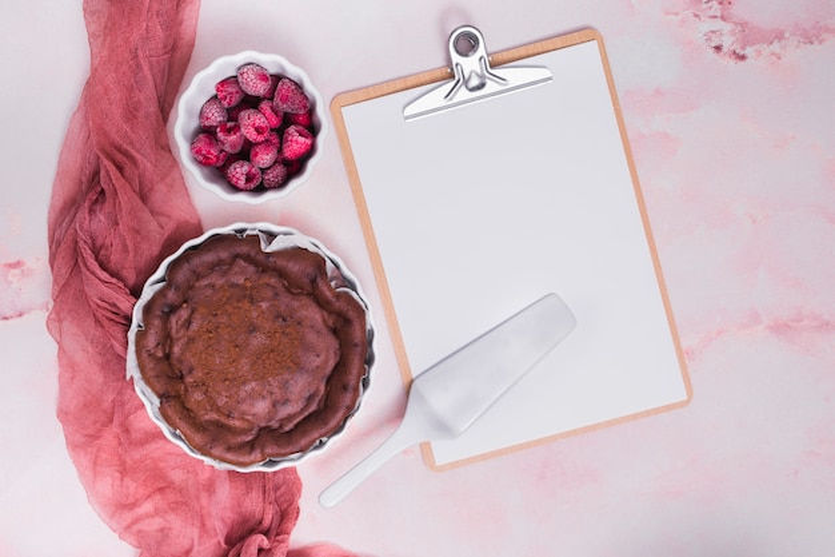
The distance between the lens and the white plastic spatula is 858 mm.
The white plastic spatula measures 50 mm across.
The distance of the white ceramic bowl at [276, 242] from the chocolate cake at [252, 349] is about 83 mm.
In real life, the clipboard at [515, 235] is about 334 mm long.
